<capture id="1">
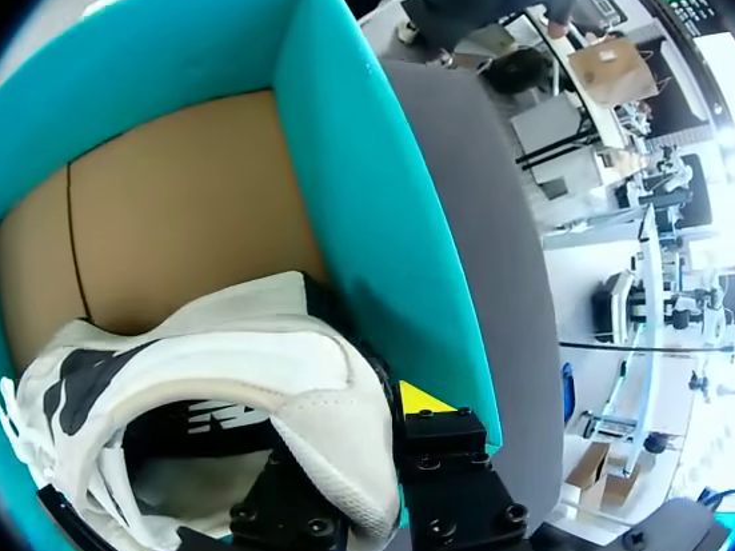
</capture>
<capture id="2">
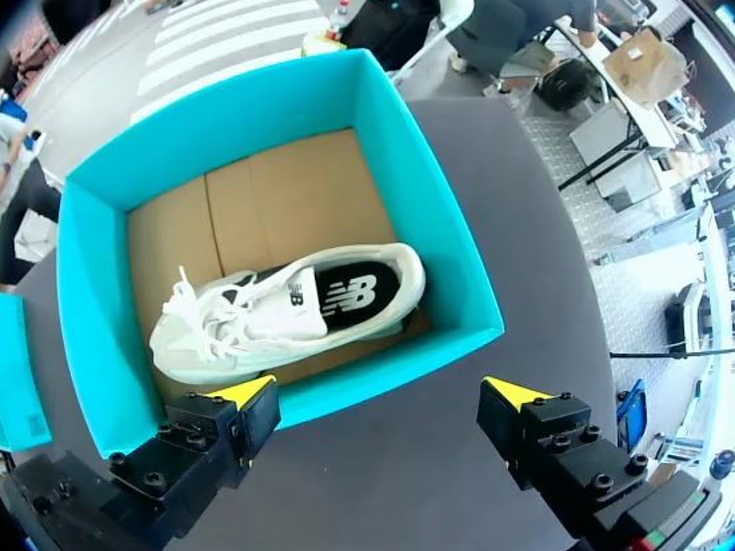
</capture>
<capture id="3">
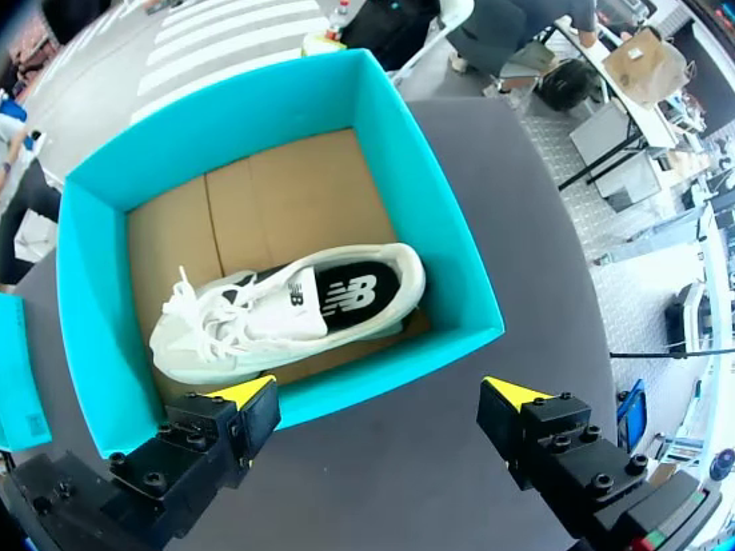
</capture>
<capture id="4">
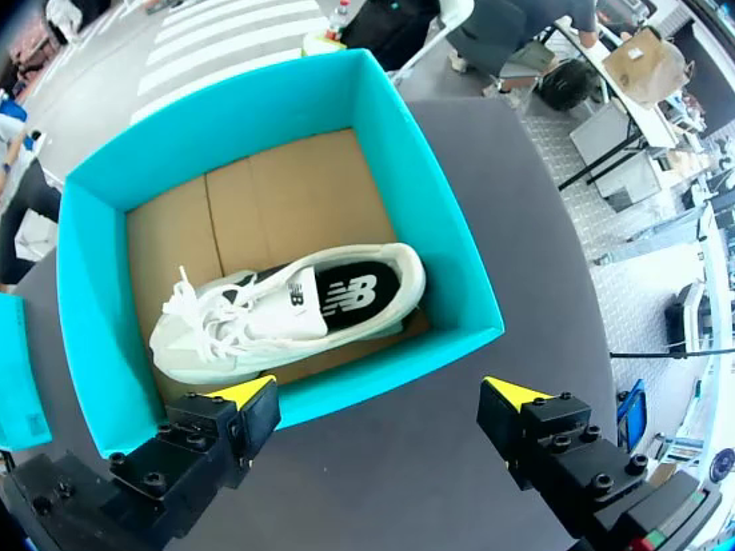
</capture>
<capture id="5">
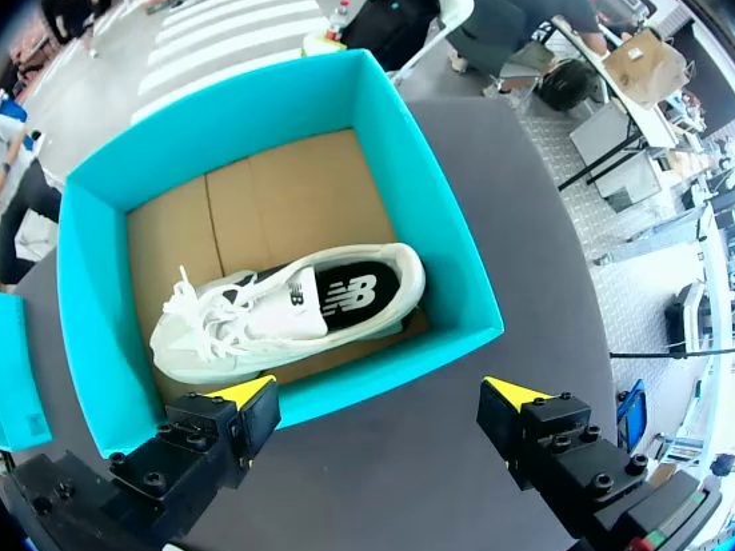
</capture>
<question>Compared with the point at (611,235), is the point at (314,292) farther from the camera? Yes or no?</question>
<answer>No.</answer>
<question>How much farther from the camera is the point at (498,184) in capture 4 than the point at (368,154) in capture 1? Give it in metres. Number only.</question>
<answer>0.253</answer>
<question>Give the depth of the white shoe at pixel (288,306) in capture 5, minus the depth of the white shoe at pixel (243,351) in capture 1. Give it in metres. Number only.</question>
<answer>0.129</answer>
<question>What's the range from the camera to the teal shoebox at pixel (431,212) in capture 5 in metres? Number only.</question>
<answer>0.229</answer>
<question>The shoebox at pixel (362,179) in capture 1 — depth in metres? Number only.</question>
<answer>0.135</answer>
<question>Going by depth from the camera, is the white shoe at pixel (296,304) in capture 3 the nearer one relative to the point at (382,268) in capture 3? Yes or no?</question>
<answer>Yes.</answer>
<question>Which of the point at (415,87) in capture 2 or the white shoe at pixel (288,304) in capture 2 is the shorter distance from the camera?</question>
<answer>white shoe at pixel (288,304) in capture 2</answer>
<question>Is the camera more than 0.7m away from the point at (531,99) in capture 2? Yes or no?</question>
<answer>Yes.</answer>
